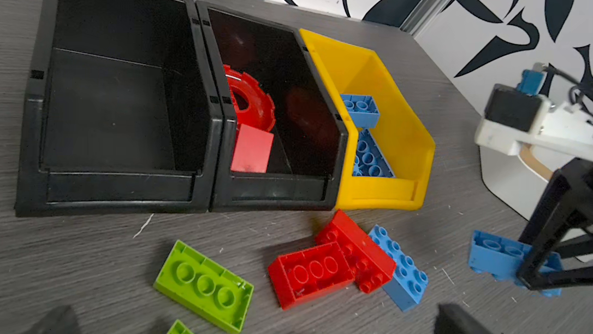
Input: If the frame stays fixed, which way must the picture move to put the studs-up blue brick near <408, 285> in the centre, left or right?
Output: left
Input: Would a gripper entering from the left border of the photo reach the studs-up blue lego near <496, 255> sooner than one entering from the right border?
Output: no
Input: Suppose a half-photo thumbnail must include the studs-up blue lego near <496, 255>. Which half, right or left, should it show?
Output: right
Input: Someone directly behind the camera, looking where it looks, wants to face the studs-up blue brick near <408, 285>. Should they turn left or right?
Output: right
